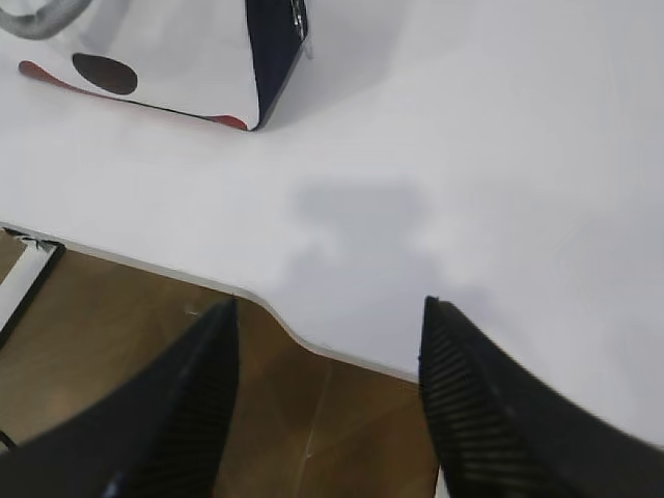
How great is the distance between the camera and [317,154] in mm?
427

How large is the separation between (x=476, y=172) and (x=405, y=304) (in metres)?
0.138

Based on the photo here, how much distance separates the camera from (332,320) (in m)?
0.351

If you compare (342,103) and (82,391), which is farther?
(82,391)

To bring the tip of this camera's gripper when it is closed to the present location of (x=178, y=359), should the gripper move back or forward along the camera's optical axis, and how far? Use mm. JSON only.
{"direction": "back", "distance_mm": 30}

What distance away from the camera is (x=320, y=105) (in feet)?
1.500

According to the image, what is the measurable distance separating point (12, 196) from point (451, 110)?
36.6 centimetres

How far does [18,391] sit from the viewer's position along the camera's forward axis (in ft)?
3.615

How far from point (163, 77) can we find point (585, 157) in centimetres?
35.2

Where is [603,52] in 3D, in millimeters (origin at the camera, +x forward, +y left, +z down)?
(513, -269, -177)

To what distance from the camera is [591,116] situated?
0.464 metres

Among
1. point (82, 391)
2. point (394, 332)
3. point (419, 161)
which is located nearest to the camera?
point (394, 332)

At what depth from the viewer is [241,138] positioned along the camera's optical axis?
0.431m

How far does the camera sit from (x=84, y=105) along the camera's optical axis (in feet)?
1.436

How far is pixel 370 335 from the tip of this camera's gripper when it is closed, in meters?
0.231

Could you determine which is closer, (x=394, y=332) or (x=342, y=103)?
(x=394, y=332)

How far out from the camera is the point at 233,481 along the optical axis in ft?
3.436

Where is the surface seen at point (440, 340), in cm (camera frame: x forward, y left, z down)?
(10.4, -2.2, 2.3)

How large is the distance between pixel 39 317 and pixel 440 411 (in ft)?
4.268

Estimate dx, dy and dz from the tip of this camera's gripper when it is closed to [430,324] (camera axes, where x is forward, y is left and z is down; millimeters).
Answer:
(-9, -22, -5)

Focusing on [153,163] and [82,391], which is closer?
[153,163]

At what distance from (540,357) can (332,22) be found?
0.372m

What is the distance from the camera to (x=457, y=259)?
0.379m

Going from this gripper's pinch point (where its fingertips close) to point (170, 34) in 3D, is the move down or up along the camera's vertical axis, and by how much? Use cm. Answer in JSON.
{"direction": "up", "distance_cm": 16.4}

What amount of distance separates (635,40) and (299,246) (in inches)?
16.52

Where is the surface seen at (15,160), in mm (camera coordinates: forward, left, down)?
(405, 252, -55)

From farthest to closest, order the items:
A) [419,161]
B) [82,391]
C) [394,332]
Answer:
[82,391] → [419,161] → [394,332]
